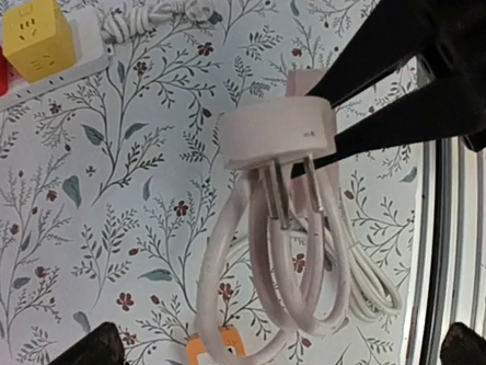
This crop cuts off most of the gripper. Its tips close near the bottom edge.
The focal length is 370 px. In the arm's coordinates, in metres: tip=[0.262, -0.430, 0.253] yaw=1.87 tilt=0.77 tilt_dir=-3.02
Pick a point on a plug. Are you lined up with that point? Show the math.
Plug: at (37, 36)
Spot straight below the gripper: (236, 299)
Error right in the picture ~ -0.203 m
Error up in the picture ~ 0.214 m
Picture right, in the arm's axes = (cos(yaw), sin(yaw)) = (cos(1.87), sin(1.87)) = (-0.295, 0.956)
Picture up, in the arm's axes = (-sin(yaw), cos(yaw)) = (-0.956, -0.295)
Move = error right * picture right + error up * picture up = -0.203 * (-0.295, 0.956) + 0.214 * (-0.956, -0.295) = (-0.145, -0.257) m
Goal = tip + move = (0.262, -0.430) + (-0.145, -0.257) = (0.117, -0.687) m
Length of the move = sqrt((-0.145)**2 + (-0.257)**2) = 0.295 m
Lined up (within 0.02 m)? 0.295 >= 0.02, so no
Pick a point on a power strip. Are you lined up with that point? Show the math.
Power strip: at (93, 54)
Spot straight below the gripper: (236, 299)
Error right in the picture ~ -0.164 m
Error up in the picture ~ 0.234 m
Picture right, in the arm's axes = (cos(yaw), sin(yaw)) = (cos(1.87), sin(1.87)) = (-0.295, 0.956)
Picture up, in the arm's axes = (-sin(yaw), cos(yaw)) = (-0.956, -0.295)
Move = error right * picture right + error up * picture up = -0.164 * (-0.295, 0.956) + 0.234 * (-0.956, -0.295) = (-0.175, -0.226) m
Goal = tip + move = (0.262, -0.430) + (-0.175, -0.226) = (0.087, -0.656) m
Length of the move = sqrt((-0.175)**2 + (-0.226)**2) = 0.286 m
Lined up (within 0.02 m)? 0.286 >= 0.02, so no
